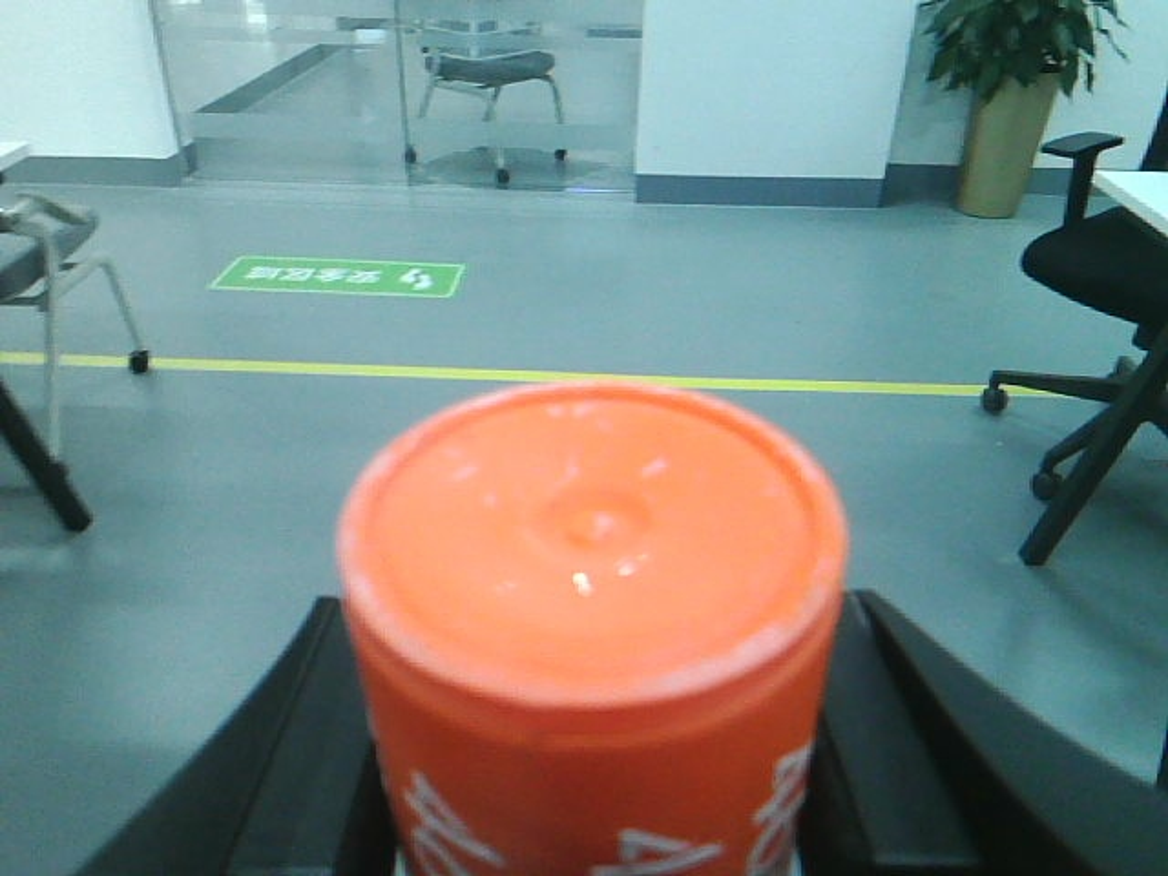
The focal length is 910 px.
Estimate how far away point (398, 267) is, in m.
3.068
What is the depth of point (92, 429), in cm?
213.7
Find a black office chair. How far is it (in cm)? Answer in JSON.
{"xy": [1095, 292], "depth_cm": 167.8}
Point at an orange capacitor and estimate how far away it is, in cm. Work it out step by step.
Pixel: (592, 601)
Endpoints: (349, 628), (834, 628)
Size in pixels = 834 - 349 = 485 px
True size ≈ 4.1 cm
Distance = focal length × true size / size in pixels = 910 × 4.1 / 485 = 7.7 cm
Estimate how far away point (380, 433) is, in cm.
211.4
